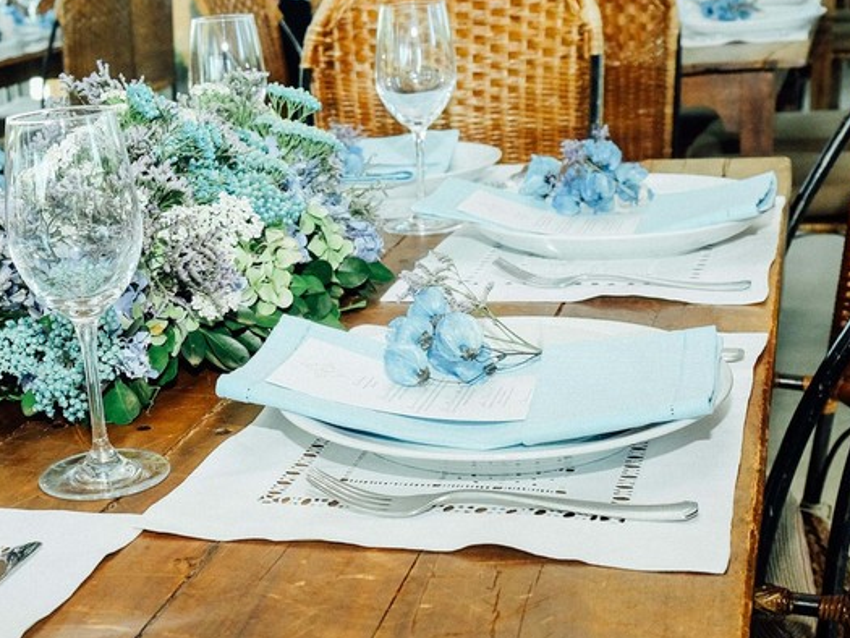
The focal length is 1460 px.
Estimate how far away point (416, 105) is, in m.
1.417
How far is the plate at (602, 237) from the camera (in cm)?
135.5
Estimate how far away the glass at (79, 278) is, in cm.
81.3
